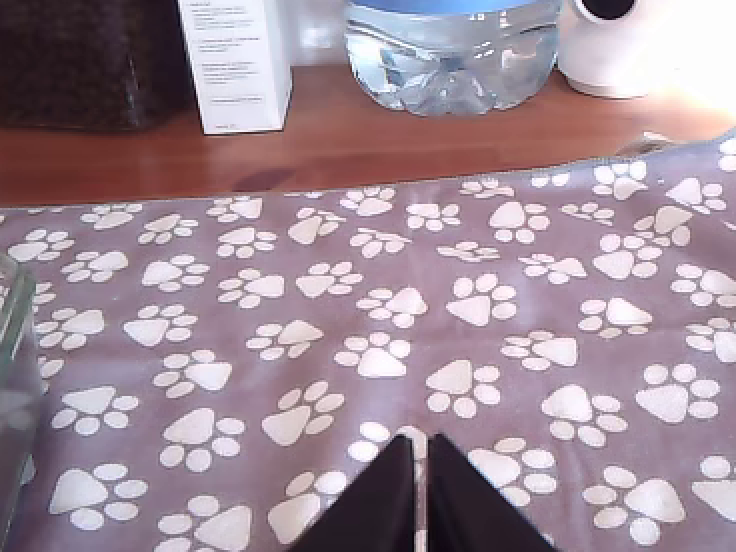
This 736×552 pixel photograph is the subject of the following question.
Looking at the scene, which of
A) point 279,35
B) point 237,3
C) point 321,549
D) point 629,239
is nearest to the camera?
point 321,549

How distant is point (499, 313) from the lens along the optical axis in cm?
39.9

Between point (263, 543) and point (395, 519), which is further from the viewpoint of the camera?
point (263, 543)

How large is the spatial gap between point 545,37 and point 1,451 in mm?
445

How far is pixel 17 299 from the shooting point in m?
0.322

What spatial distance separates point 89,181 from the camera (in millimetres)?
562

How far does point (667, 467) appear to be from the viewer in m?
0.311

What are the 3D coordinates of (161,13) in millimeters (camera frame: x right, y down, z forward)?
(-141, -180, 626)

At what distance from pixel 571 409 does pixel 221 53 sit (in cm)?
35.6

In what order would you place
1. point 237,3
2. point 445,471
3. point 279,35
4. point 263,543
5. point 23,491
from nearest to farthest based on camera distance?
point 445,471 < point 263,543 < point 23,491 < point 237,3 < point 279,35

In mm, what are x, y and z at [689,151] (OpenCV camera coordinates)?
(181, -70, 504)

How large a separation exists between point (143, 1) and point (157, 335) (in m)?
0.291

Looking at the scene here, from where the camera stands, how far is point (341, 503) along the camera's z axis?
0.353ft

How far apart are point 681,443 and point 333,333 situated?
152 mm

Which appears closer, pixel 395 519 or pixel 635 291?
pixel 395 519

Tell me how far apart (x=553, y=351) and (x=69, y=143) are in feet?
1.273

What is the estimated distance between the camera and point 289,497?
1.025ft

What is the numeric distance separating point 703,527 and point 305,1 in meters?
0.531

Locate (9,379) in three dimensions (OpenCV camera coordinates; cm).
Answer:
(-11.8, 3.4, 30.4)

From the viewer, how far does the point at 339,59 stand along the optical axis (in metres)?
0.726

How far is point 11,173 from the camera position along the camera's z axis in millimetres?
579

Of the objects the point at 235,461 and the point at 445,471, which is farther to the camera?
the point at 235,461

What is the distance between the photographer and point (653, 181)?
0.492 metres
